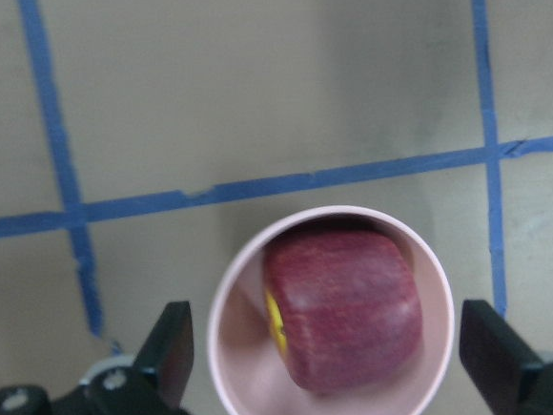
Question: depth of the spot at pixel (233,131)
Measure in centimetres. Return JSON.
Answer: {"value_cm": 23.9}

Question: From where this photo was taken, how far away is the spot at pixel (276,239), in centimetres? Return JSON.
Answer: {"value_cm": 21.0}

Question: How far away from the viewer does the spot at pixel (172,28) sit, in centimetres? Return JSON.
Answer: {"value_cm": 22.6}

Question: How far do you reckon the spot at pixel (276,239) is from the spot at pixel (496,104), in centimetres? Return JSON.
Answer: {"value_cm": 16.7}

